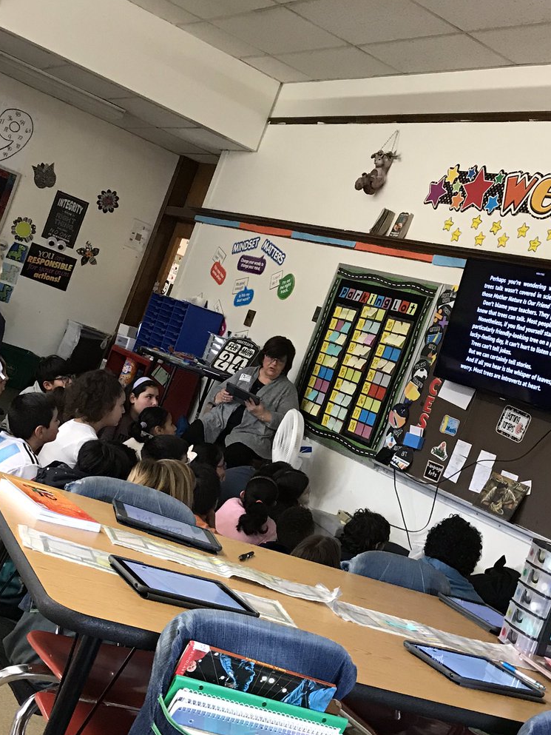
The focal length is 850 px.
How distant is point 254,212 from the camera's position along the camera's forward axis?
708 centimetres

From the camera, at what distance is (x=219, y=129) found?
23.2 ft

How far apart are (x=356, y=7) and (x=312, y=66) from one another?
4.56ft

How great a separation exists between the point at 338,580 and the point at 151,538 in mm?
646

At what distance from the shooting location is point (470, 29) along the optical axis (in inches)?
189

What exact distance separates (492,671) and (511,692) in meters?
0.12

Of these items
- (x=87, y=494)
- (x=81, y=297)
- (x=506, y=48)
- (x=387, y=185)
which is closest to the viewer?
(x=87, y=494)

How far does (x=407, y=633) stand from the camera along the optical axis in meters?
2.19

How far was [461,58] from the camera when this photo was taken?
5238 millimetres

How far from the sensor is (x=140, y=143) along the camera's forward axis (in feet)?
29.4

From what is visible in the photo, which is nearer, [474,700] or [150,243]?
[474,700]

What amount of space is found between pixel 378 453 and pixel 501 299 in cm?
121

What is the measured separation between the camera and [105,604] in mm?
1537

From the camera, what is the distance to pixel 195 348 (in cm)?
702

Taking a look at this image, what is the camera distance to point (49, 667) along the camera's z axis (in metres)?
1.90

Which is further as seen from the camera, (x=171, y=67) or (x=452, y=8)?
(x=171, y=67)

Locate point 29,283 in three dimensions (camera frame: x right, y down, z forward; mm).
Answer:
(-2487, -851, 8605)

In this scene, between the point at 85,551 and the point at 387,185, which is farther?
the point at 387,185

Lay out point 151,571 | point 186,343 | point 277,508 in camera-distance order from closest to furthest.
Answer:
point 151,571 < point 277,508 < point 186,343

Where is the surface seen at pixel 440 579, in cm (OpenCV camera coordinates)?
(60, 77, 308)

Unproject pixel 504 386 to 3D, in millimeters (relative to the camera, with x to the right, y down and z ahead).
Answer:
(1195, 101, 4450)

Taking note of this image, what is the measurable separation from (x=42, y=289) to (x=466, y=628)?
6.99m

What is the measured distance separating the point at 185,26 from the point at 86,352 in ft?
11.5
